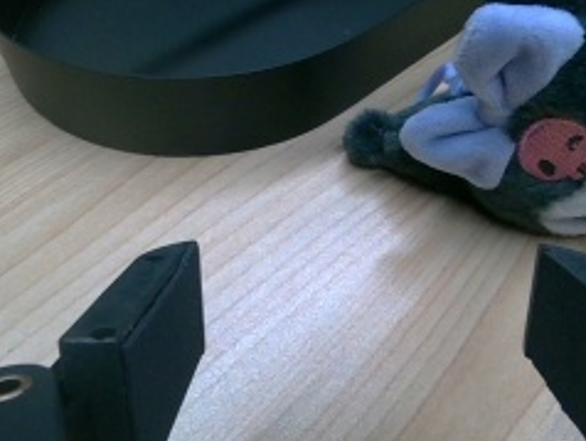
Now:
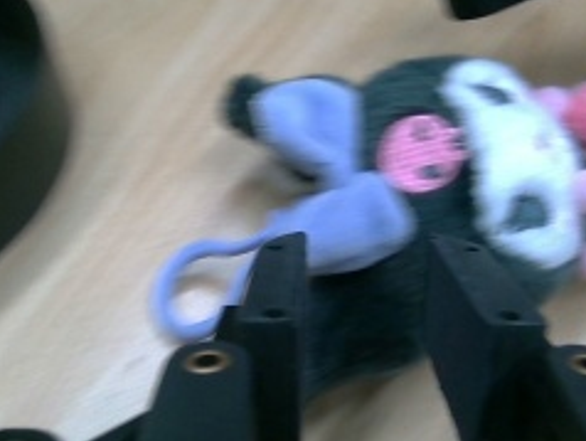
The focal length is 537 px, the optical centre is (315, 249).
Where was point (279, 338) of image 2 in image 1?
on the gripper
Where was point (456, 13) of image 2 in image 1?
moved
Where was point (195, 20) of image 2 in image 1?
out of view
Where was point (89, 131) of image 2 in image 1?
out of view
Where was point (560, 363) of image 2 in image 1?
on the gripper
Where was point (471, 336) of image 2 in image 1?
on the gripper
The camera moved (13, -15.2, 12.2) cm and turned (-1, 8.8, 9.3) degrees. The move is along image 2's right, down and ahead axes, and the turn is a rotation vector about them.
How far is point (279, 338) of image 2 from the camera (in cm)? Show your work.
Same point in image 1: it moves with the camera, so can't triangulate
Depth by eye ≈ 7.0 cm
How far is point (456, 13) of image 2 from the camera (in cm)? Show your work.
Same point in image 1: it moved, so can't triangulate
Depth by eye ≈ 13.7 cm
